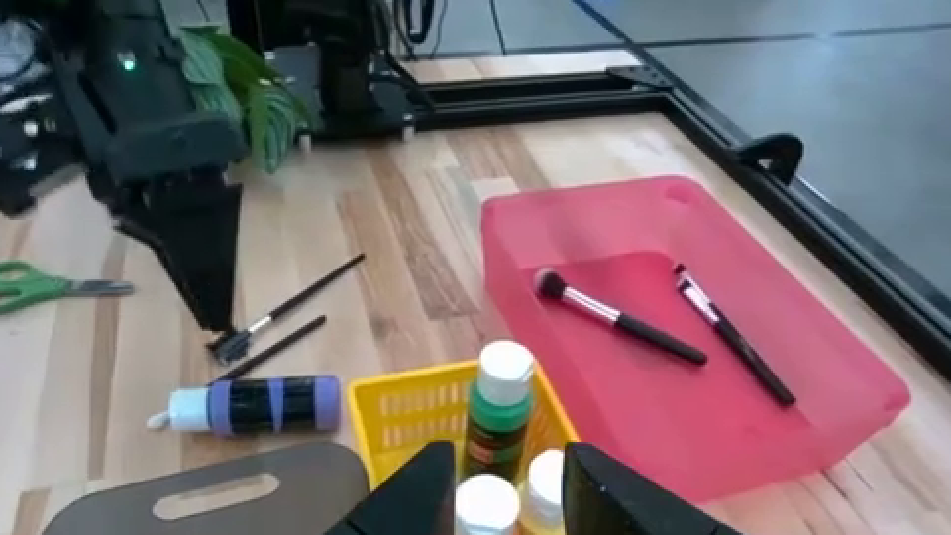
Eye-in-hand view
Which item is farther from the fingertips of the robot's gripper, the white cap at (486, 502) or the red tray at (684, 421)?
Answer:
the red tray
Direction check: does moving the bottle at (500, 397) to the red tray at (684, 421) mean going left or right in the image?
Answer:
right
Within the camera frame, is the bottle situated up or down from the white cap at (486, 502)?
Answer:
up
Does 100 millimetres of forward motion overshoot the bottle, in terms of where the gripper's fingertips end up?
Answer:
no
